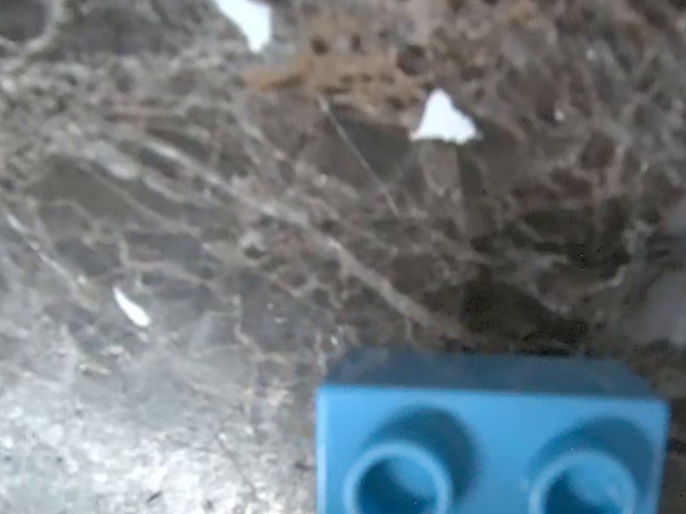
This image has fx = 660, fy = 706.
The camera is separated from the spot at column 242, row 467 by 4.0 inches.
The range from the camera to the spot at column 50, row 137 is 4.0 inches.
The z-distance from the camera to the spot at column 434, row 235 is 3.7 inches.
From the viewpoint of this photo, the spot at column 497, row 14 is 3.6 inches away.
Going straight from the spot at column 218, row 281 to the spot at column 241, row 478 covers 1.1 inches.
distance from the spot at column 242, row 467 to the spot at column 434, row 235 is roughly 1.7 inches
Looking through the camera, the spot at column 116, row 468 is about 4.1 inches away.
